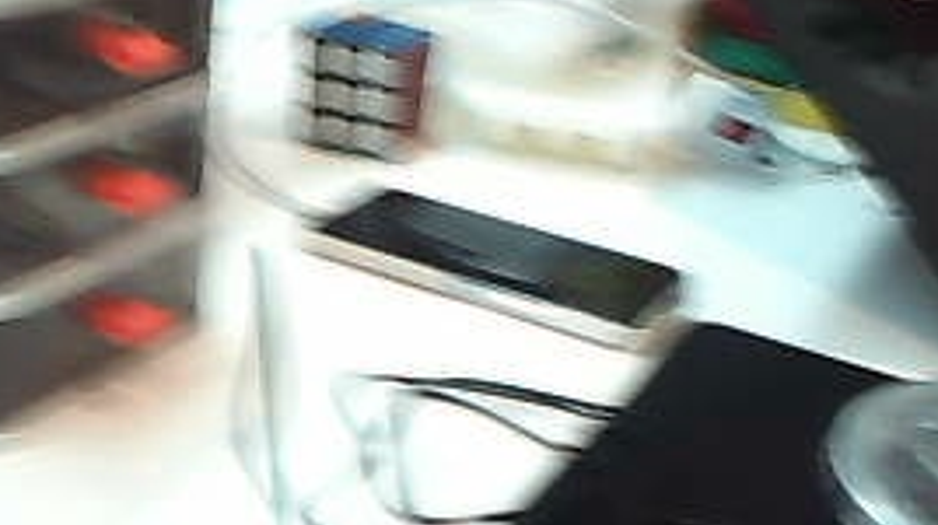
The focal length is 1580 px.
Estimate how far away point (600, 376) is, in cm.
61.7
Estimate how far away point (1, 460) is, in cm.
52.1
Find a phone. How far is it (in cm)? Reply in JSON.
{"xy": [610, 299], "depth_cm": 66.5}
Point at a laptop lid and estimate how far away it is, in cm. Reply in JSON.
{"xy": [859, 1], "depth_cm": 71.3}
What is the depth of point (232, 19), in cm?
101.8
